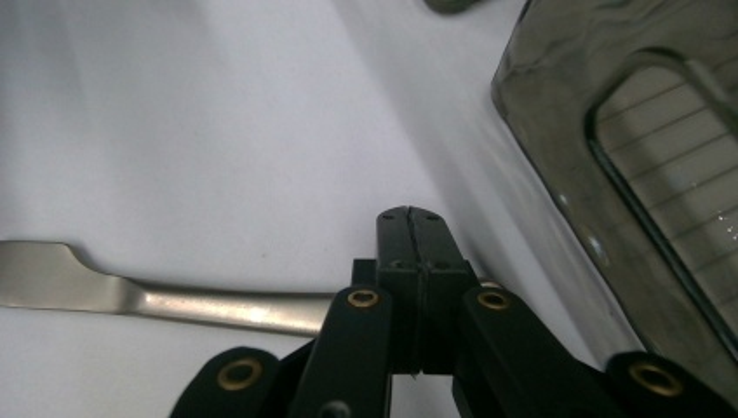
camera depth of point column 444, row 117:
5 inches
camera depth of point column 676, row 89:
5 inches
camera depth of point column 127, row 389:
4 inches
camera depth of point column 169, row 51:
6 inches
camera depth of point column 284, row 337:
4 inches
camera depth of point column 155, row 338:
4 inches
